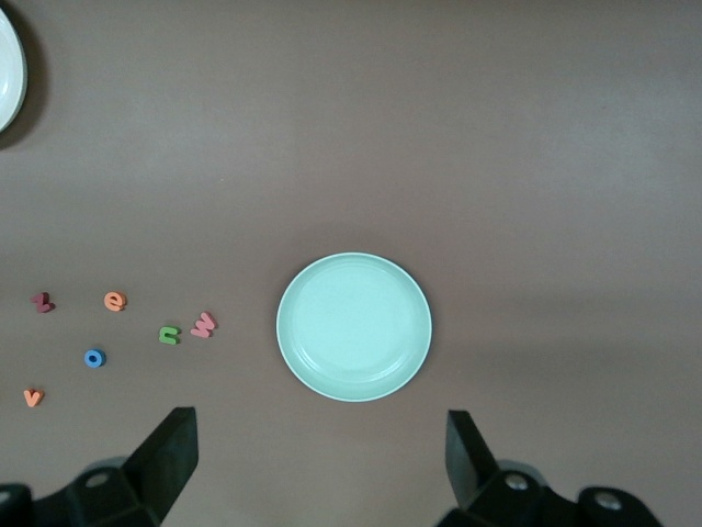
fingertip approach distance the blue plate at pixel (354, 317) = 39cm.
the blue plate lateral side relative to the gripper = Right.
